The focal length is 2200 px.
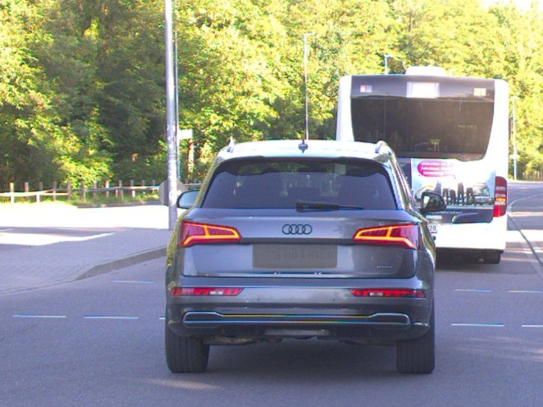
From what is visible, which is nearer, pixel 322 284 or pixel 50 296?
pixel 322 284

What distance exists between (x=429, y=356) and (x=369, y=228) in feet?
3.52

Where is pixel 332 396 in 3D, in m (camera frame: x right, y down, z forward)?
(0.38, 1.18, 13.60)

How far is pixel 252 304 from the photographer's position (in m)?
14.2

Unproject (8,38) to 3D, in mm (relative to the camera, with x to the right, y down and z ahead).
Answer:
(-8766, -5488, 73908)

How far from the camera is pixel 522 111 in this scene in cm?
3110

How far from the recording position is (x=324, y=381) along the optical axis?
14.5 metres

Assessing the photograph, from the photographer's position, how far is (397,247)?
1424cm

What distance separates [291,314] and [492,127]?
684 inches

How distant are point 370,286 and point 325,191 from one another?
0.72 m

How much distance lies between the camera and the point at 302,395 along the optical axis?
13.6 m

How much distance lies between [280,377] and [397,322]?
0.93 meters

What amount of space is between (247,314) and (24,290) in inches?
376

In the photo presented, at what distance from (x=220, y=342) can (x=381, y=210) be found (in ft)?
5.12

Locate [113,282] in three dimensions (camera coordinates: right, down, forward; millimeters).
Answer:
(-1789, 894, 25057)

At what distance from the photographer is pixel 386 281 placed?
46.5ft

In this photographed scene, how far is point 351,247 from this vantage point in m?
14.1

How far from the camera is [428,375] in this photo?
14.7 m

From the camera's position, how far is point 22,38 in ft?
247
